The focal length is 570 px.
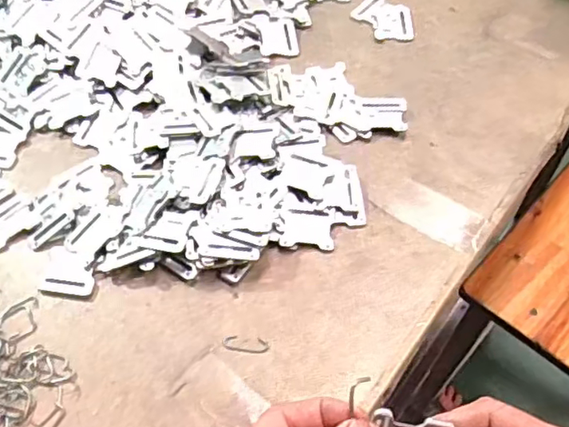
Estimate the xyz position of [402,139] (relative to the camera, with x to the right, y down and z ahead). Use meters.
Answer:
(0.119, -0.074, 0.580)

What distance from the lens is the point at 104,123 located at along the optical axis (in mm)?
610

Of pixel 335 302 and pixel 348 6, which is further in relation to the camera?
pixel 348 6

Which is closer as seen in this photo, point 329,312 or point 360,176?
point 329,312

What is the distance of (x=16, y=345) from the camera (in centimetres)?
48.1

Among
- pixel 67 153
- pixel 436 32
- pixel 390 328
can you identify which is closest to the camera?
pixel 390 328

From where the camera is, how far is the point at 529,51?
25.49 inches

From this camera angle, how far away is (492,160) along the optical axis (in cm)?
55.8

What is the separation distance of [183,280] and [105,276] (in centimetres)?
7.0

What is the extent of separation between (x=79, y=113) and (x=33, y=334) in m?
0.246

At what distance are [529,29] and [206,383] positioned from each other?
538 mm

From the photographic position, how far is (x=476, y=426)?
0.278 metres

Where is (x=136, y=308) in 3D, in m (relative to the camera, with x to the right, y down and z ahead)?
(-0.130, 0.083, 0.498)

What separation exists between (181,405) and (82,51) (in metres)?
0.402

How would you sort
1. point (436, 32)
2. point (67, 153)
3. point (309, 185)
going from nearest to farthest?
point (309, 185), point (67, 153), point (436, 32)

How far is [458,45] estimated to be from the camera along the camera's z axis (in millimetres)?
664

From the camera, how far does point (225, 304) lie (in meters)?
0.492

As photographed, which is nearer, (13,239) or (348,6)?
(13,239)

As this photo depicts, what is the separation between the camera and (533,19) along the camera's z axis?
2.230ft

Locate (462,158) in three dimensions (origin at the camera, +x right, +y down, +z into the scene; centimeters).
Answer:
(17.5, -5.4, 56.4)

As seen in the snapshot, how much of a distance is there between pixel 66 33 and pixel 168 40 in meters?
0.112

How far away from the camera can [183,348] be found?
1.550ft

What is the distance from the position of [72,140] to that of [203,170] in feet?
0.545
